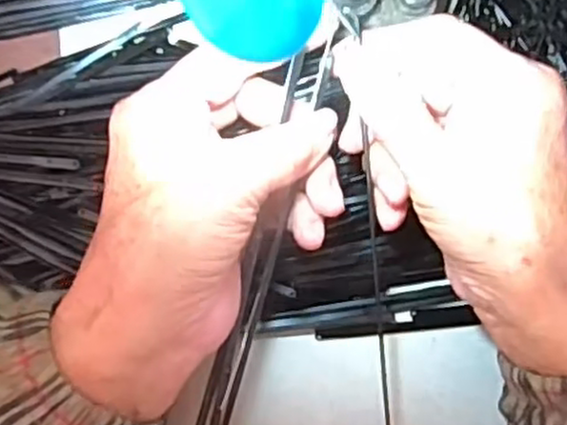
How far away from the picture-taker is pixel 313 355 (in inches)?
12.63

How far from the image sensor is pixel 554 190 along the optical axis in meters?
0.243

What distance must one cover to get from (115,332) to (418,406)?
0.519ft

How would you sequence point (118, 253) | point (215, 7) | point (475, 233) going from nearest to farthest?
1. point (215, 7)
2. point (118, 253)
3. point (475, 233)

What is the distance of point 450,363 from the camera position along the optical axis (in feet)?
1.065

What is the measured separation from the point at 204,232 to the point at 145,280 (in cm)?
2.4

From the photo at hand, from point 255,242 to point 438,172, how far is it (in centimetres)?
7.3

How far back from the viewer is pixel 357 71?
0.917ft

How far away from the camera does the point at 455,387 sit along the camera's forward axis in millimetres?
323

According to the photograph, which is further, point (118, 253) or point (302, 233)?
point (302, 233)

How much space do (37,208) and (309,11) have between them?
0.213 m

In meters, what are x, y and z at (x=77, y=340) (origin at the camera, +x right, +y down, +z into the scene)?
(-0.066, 0.041, 0.225)

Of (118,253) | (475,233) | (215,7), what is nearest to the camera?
(215,7)

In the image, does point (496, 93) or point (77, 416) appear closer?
point (77, 416)

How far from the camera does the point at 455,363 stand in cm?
32.4

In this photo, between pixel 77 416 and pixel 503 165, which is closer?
pixel 77 416

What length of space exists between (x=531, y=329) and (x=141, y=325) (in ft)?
0.439

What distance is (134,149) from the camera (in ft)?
0.806

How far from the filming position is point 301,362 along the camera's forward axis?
32.0 cm

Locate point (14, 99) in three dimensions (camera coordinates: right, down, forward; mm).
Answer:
(-125, -52, 329)

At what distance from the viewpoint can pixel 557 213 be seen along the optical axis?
0.787 feet

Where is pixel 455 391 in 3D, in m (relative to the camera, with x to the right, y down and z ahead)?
(0.078, 0.081, 0.323)

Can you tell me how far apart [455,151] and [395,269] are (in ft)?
0.270
